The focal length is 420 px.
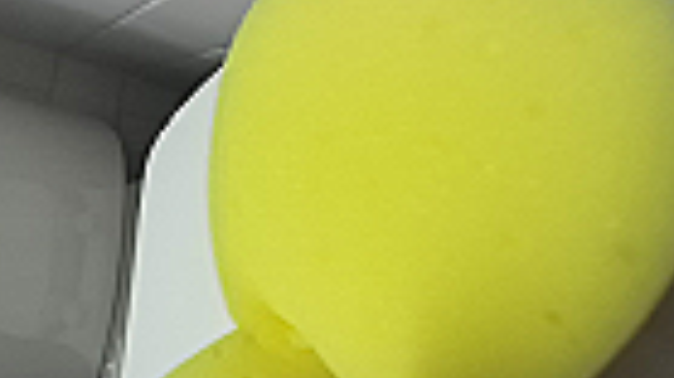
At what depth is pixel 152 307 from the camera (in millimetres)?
320

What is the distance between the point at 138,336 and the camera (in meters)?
0.324

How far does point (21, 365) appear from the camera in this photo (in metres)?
0.342

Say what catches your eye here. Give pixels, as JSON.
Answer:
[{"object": "sponge", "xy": [458, 196]}, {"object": "white lid", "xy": [181, 278]}]

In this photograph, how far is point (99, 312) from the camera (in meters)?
0.367
